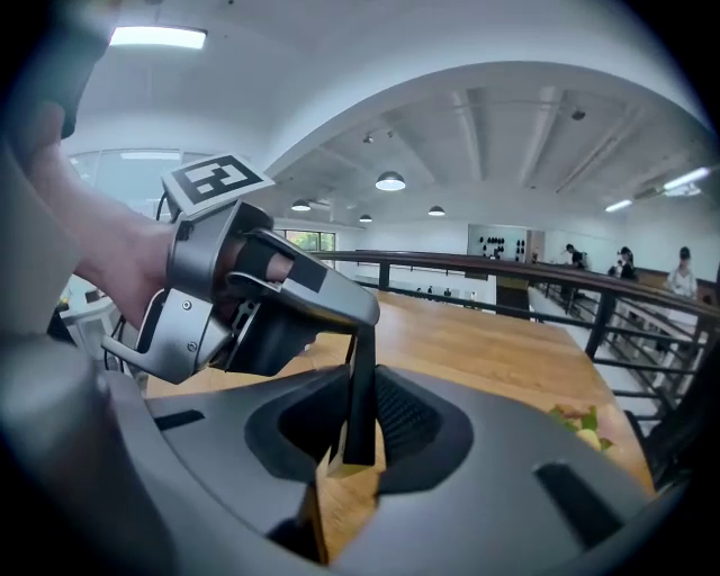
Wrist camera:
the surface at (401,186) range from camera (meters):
2.57
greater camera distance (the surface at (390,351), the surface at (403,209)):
surface at (403,209)
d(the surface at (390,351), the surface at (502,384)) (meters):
0.27
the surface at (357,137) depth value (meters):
2.69
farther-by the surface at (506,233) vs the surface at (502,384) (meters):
4.08
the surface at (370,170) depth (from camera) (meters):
3.90
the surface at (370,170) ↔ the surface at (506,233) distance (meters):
4.63
